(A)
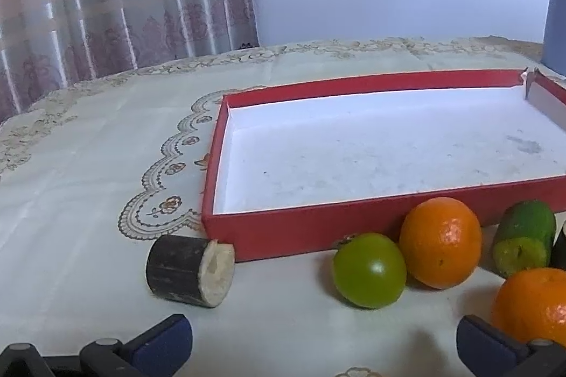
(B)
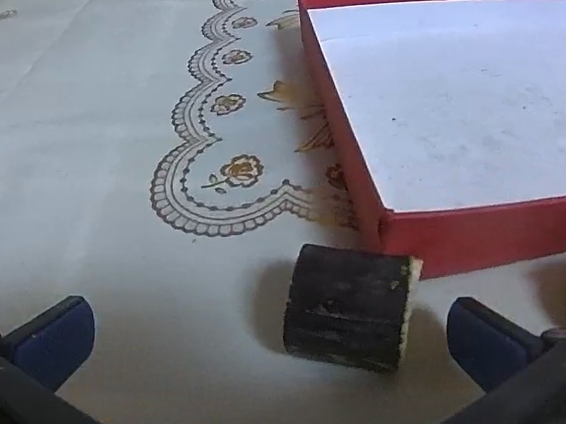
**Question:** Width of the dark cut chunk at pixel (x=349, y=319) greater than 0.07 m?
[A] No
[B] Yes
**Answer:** A

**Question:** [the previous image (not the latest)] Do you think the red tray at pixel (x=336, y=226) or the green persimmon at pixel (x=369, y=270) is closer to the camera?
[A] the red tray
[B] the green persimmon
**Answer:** B

